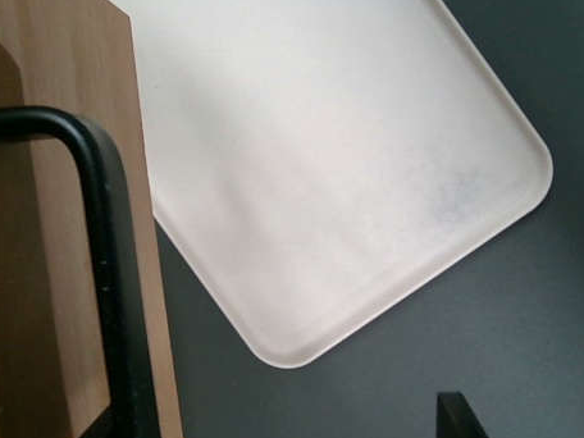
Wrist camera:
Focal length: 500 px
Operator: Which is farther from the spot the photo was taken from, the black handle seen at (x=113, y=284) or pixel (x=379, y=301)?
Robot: Pixel (x=379, y=301).
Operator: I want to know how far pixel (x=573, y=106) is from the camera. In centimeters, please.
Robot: Approx. 35.1 cm.
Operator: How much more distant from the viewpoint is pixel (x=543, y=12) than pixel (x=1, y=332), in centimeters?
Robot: Approx. 21.8 cm.
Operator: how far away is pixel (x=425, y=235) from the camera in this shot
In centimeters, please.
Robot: Approx. 37.1 cm.
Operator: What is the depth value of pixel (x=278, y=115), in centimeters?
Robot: Approx. 38.2 cm.
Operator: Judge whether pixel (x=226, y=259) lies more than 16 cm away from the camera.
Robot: Yes.
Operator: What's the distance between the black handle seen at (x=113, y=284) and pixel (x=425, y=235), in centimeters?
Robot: Approx. 28.8 cm.
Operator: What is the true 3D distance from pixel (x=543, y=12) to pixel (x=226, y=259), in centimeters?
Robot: Approx. 30.0 cm.
